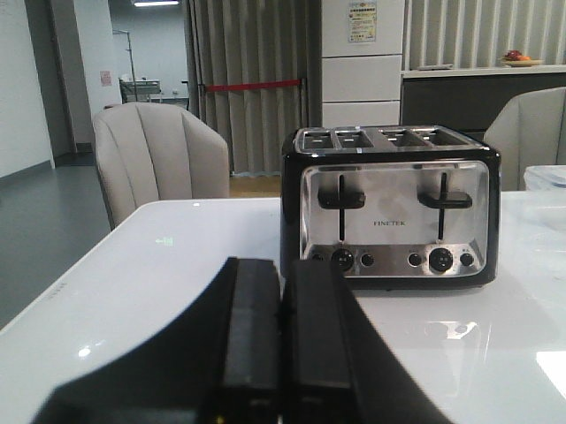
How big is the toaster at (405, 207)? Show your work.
Real size: about 24.9 cm
Opposite edges: (281, 207), (499, 207)
Apparent size = 499 - 281 = 218 px
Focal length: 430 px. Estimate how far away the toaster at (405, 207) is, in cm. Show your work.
Depth = focal length * real size / apparent size = 430 * 24.9 / 218 = 49.1 cm
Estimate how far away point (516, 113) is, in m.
1.642
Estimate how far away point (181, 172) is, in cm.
166.7
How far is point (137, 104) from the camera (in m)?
1.616
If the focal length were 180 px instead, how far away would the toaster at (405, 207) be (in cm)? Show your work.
Depth = focal length * real size / apparent size = 180 * 24.9 / 218 = 20.6 cm
